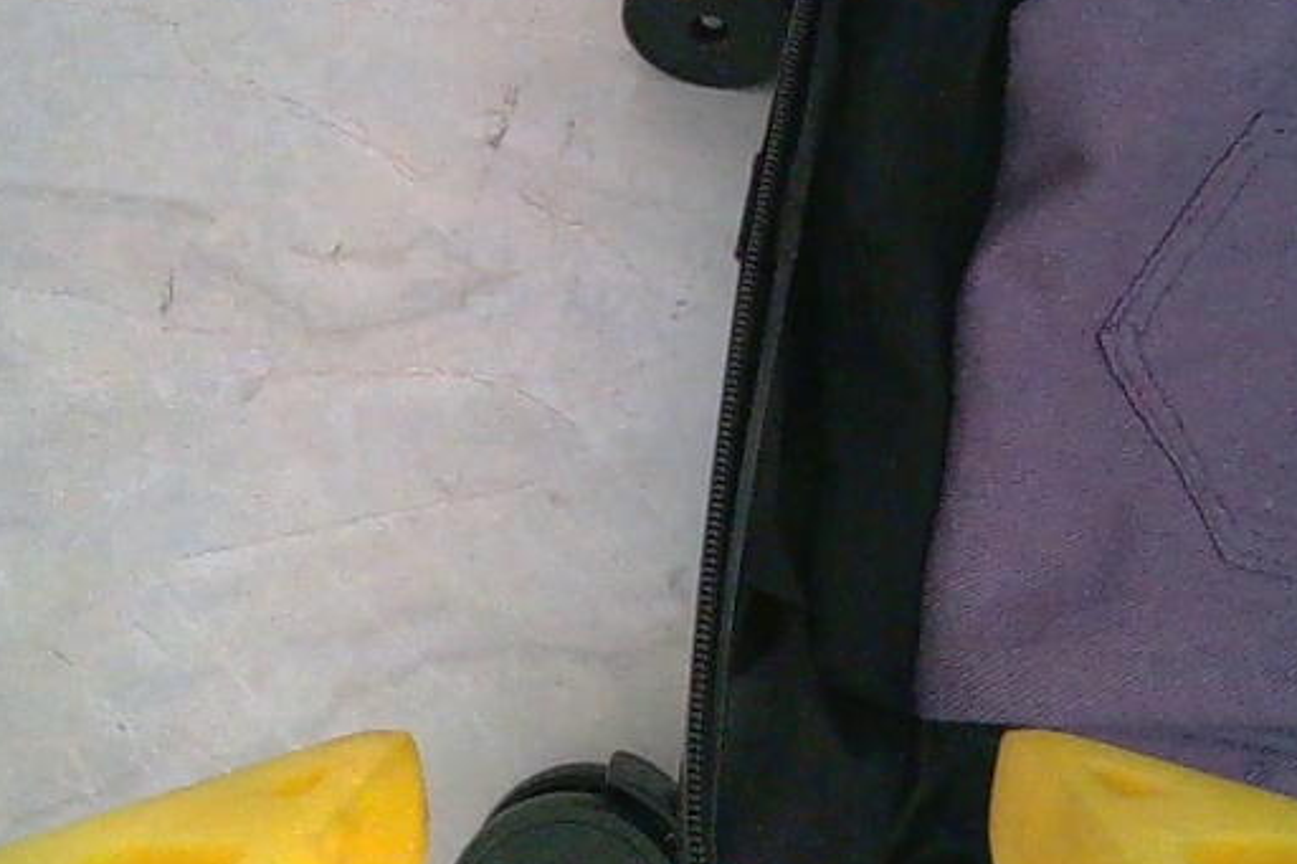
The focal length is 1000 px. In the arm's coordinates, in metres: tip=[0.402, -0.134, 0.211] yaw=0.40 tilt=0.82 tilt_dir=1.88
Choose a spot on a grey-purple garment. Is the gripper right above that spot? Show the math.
Grey-purple garment: at (1232, 540)
Going straight down, the gripper lands at: (650, 790)
Offset right in the picture ≈ 0.133 m
Offset up in the picture ≈ 0.052 m
Picture right, in the arm's axes = (cos(yaw), sin(yaw)) = (cos(0.40), sin(0.40)) = (0.921, 0.389)
Picture up, in the arm's axes = (-sin(yaw), cos(yaw)) = (-0.389, 0.921)
Move = offset right × picture right + offset up × picture up = 0.133 × (0.921, 0.389) + 0.052 × (-0.389, 0.921) = (0.102, 0.100) m
New position = tip + move = (0.402, -0.134) + (0.102, 0.100) = (0.504, -0.034) m
Length of the move = √(0.102² + 0.100²) = 0.143 m
Lined up (within 0.02 m)? 0.143 ≥ 0.02, so no
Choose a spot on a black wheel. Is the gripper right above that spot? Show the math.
Black wheel: at (708, 3)
Going straight down, the gripper lands at: (650, 790)
Offset right in the picture ≈ 0.016 m
Offset up in the picture ≈ 0.222 m
Picture right, in the arm's axes = (cos(yaw), sin(yaw)) = (cos(0.40), sin(0.40)) = (0.921, 0.389)
Picture up, in the arm's axes = (-sin(yaw), cos(yaw)) = (-0.389, 0.921)
Move = offset right × picture right + offset up × picture up = 0.016 × (0.921, 0.389) + 0.222 × (-0.389, 0.921) = (-0.072, 0.211) m
New position = tip + move = (0.402, -0.134) + (-0.072, 0.211) = (0.330, 0.077) m
Length of the move = √((-0.072)² + 0.211²) = 0.223 m
Lined up (within 0.02 m)? 0.223 ≥ 0.02, so no
